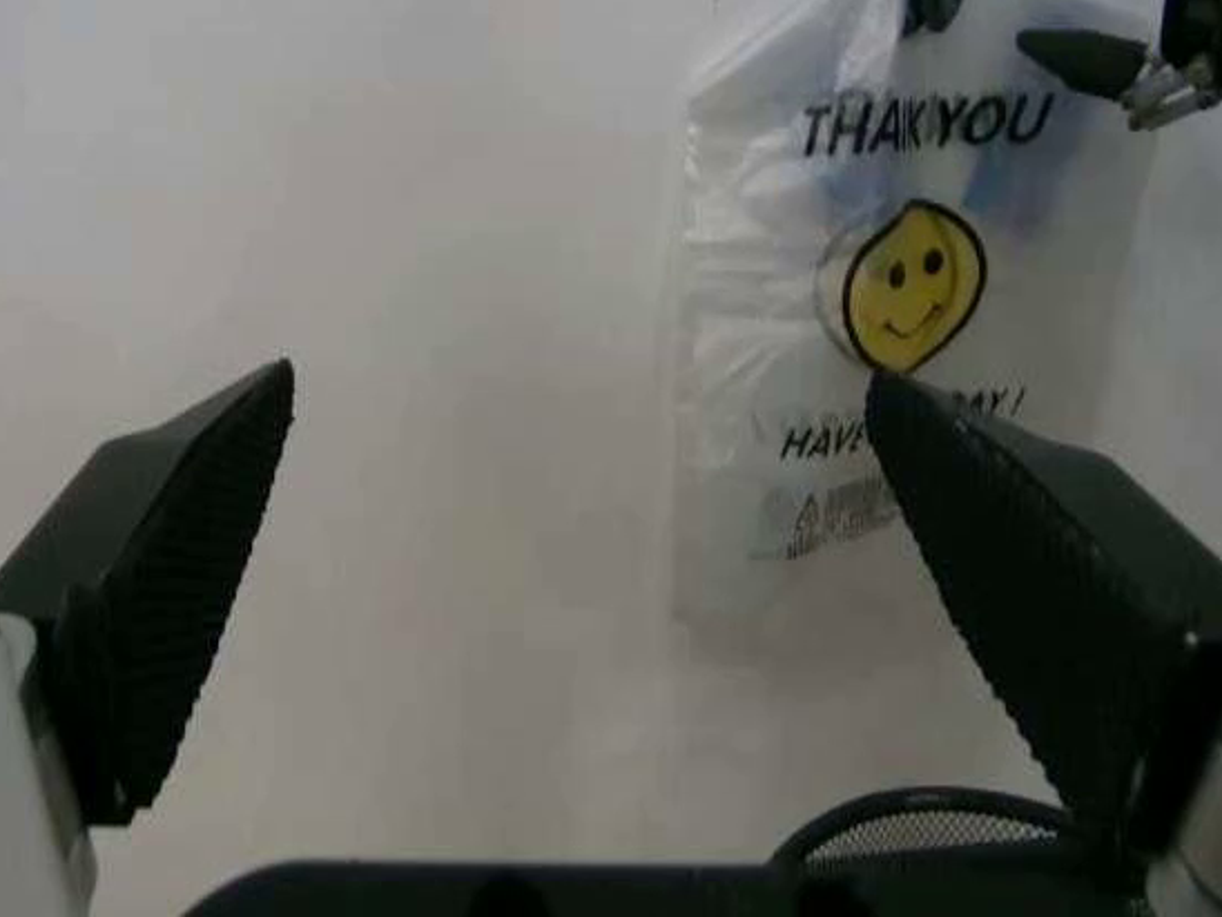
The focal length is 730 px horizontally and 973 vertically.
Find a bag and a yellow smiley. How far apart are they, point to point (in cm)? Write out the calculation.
Bag: at (908, 204), depth ≈ 46.9 cm
Yellow smiley: at (913, 291), depth ≈ 47.4 cm
Difference in the image plane ≈ 4.2 cm
Depth difference = 47.4 - 46.9 = 0.5 cm
Total distance = √(difference in the image plane² + depth difference²) = √(4.2² + 0.5²) = 4.2 cm
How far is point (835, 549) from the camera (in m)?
0.526
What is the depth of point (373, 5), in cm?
45.2
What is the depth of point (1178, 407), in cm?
52.4
